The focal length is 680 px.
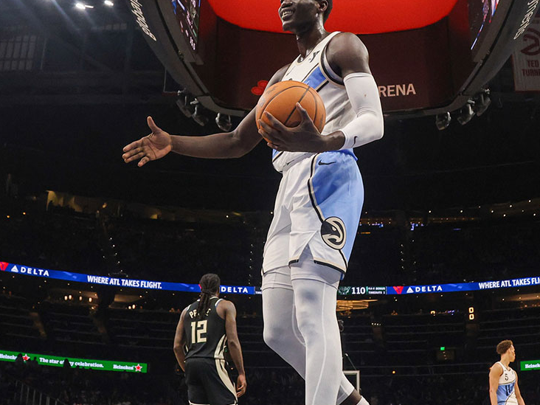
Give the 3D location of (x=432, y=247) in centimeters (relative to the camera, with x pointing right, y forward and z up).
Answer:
(737, 3067, -204)

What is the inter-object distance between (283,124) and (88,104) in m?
20.6

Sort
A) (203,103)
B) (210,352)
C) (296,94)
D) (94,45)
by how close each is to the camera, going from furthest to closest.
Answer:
1. (94,45)
2. (203,103)
3. (210,352)
4. (296,94)

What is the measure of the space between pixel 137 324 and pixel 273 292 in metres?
27.3

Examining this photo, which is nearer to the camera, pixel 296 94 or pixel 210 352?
pixel 296 94

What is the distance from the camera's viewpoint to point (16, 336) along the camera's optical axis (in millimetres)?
26929

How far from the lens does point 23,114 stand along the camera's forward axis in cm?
2664

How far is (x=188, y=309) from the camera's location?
19.6 feet

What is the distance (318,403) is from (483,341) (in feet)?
93.3

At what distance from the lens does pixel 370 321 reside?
2962 centimetres

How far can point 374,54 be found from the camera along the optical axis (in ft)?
22.8

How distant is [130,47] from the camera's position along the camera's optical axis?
19.5m

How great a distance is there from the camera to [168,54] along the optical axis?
5836mm

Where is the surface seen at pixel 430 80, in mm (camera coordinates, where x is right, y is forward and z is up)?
(1620, 6836, 1235)

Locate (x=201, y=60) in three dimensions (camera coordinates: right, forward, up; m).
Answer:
(-0.64, 6.39, 1.33)

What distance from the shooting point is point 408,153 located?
29.8m

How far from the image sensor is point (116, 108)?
25.9 meters

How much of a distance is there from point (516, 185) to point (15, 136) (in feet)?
70.1

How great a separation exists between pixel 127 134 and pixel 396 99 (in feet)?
72.0

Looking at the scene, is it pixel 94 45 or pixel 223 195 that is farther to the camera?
pixel 223 195

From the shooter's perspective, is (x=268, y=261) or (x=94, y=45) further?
(x=94, y=45)

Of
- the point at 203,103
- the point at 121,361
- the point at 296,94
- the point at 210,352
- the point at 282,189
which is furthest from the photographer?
the point at 121,361

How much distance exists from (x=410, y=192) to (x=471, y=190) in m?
2.72
